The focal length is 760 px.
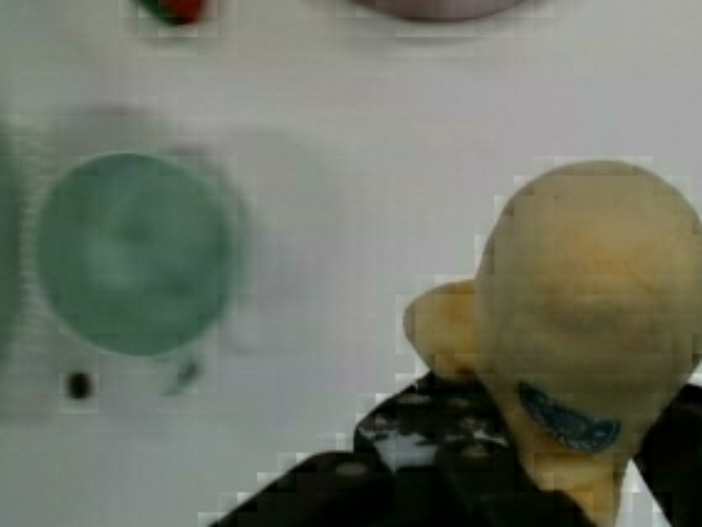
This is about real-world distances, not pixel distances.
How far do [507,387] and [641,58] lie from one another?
448mm

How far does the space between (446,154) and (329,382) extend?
0.173 meters

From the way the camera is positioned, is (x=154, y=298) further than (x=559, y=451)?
Yes

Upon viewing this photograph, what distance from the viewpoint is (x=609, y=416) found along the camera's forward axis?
5.03 inches

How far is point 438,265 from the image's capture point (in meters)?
0.514

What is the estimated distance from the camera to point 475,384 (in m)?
0.145

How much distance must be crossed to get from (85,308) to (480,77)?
31.1cm

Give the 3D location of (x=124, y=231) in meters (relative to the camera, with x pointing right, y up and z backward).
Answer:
(-0.154, 0.022, -0.533)

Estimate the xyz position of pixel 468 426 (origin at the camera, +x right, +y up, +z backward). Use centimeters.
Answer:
(1.9, -2.7, -12.6)

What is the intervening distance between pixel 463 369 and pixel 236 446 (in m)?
0.397

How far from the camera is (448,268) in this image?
513mm

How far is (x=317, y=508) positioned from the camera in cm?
9.6

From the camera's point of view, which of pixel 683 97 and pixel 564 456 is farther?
pixel 683 97

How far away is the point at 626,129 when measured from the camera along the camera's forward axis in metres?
0.510

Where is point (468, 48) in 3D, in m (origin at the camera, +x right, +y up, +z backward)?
(0.080, 0.147, -0.515)

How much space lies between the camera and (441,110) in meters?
0.516

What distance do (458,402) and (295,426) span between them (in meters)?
0.392

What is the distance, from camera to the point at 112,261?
1.749ft

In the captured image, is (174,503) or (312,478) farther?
(174,503)

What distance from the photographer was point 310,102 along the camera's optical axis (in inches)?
20.60

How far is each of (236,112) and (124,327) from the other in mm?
165
